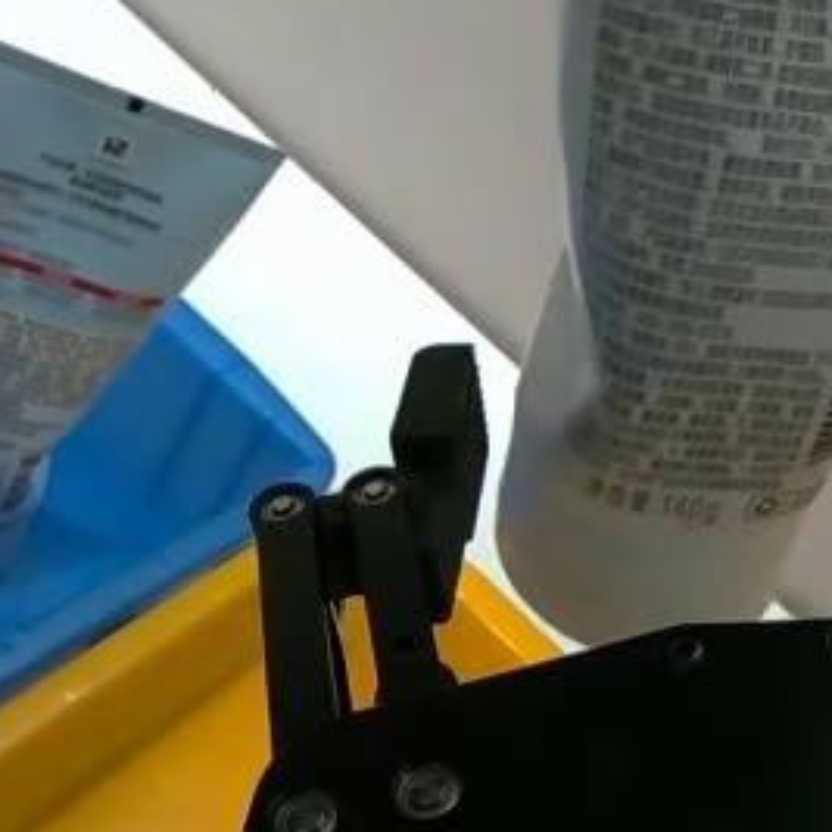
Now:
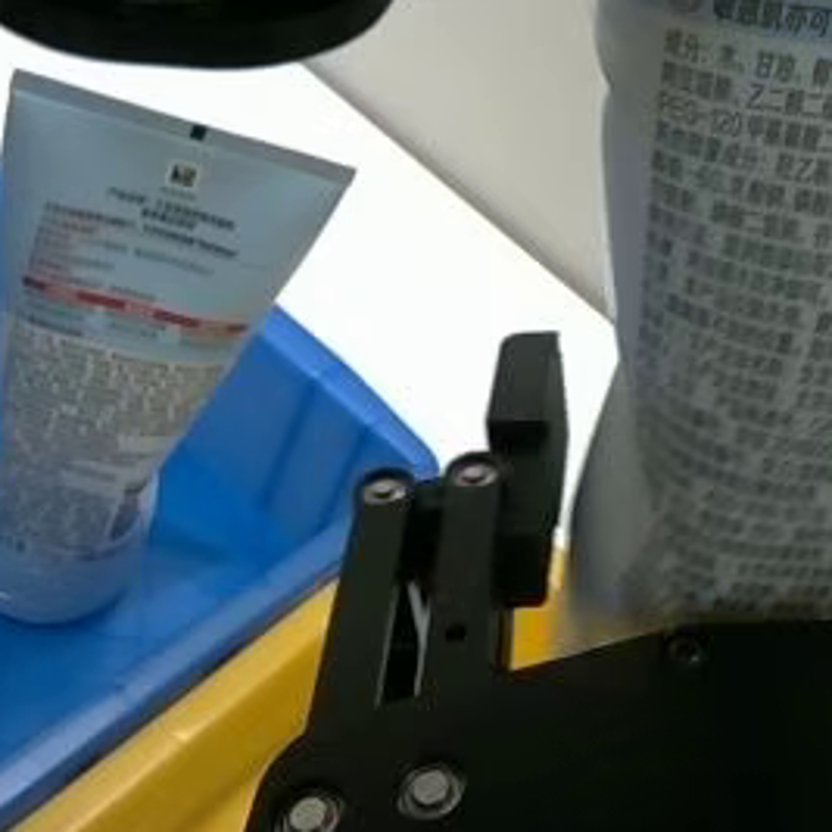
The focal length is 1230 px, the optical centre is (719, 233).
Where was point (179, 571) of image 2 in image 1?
[59, 561]
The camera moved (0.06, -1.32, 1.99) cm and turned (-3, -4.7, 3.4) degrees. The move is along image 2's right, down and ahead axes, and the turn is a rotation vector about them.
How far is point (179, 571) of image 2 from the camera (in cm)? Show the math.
Same point in image 1: (59, 561)
Lens distortion: small
Without the rotation = (59, 561) rotated by (3, 4.7, -3.4) degrees = (208, 515)
Disparity in y = 515 - 571 = -56 px
Pixels from centre = 515 - 233 = 282 px
Depth = (focal length * move down - pixels from centre * move ahead) / disparity = (1230 * (-1.32) - 282 * 1.99) / (-56) = (-1623.6 - 561.18) / (-56) = -2184.78 / (-56) = 39.0 cm
